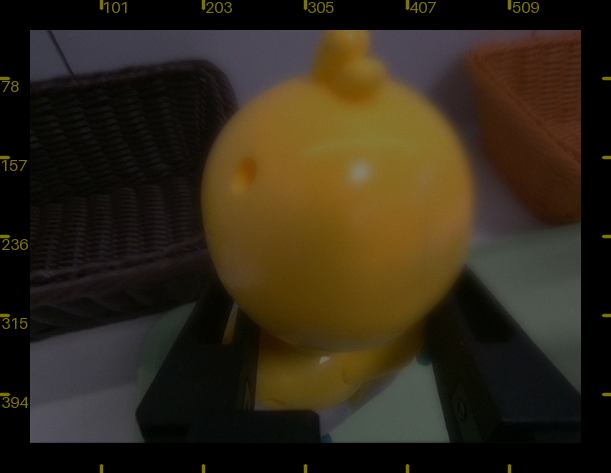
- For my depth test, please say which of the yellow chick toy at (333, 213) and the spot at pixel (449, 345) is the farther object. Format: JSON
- {"answer": "spot at pixel (449, 345)"}
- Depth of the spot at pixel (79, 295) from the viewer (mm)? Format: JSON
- {"answer_mm": 185}
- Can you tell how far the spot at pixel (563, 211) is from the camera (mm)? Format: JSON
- {"answer_mm": 300}
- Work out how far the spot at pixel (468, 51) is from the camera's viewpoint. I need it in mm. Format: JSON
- {"answer_mm": 357}
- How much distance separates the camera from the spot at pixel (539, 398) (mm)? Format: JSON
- {"answer_mm": 74}
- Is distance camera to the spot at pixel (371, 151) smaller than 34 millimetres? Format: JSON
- {"answer": false}
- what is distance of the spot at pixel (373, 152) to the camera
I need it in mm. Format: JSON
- {"answer_mm": 72}
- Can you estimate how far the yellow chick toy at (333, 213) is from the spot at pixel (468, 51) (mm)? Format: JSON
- {"answer_mm": 365}
